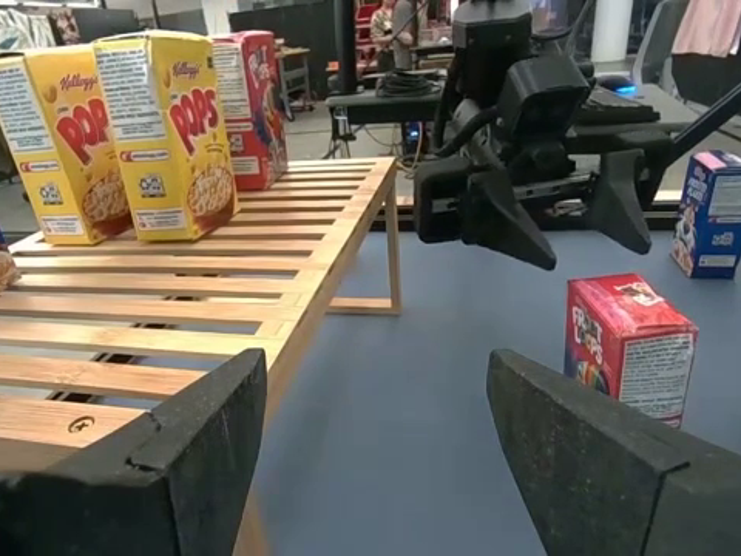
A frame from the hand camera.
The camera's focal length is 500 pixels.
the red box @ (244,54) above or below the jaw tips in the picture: above
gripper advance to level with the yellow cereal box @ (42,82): 22.6 centimetres
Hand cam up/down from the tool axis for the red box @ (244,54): up
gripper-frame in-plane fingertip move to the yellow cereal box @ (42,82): 18.7 centimetres to the left, then 6.7 centimetres up
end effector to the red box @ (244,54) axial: 31.7 centimetres
